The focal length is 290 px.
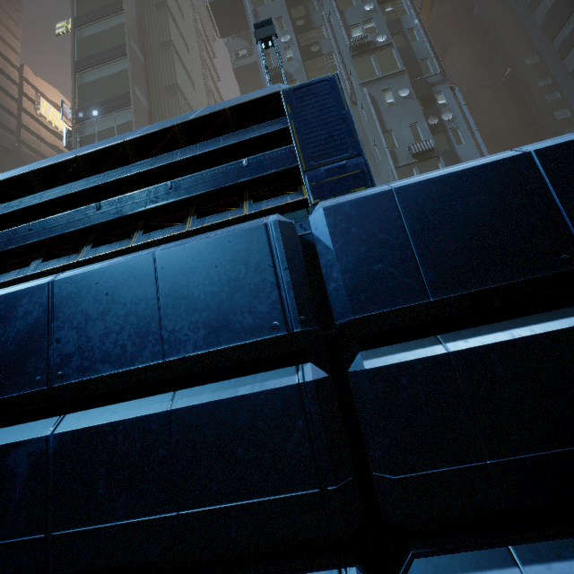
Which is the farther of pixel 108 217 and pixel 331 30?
pixel 331 30

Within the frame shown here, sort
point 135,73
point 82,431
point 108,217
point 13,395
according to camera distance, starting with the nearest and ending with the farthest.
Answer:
point 82,431 → point 13,395 → point 108,217 → point 135,73

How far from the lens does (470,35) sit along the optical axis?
32750mm

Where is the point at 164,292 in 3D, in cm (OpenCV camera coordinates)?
(-75, 4, 175)

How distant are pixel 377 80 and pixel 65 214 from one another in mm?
21793

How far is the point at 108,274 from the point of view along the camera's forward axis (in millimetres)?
1841

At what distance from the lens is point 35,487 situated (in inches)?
63.1

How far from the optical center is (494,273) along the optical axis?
1.47 meters

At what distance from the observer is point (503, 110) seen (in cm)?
2992

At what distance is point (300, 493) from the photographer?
1.38 metres

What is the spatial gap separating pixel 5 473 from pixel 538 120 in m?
40.2

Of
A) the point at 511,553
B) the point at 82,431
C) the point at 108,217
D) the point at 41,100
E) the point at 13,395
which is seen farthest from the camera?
the point at 41,100

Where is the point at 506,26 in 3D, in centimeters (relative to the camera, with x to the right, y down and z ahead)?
(2256, -2681, 2953)

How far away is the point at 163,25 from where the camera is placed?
31.0 metres

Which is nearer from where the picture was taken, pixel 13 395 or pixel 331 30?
pixel 13 395

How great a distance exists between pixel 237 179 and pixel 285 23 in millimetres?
25999

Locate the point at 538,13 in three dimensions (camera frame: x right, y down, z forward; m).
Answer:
(24.64, -26.84, 28.11)

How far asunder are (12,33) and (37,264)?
69461 mm

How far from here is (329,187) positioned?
221cm

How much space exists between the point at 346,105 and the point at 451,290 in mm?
1772

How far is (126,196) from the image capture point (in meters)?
2.51

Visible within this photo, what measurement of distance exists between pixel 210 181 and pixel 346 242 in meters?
1.40

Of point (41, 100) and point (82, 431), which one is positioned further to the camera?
point (41, 100)
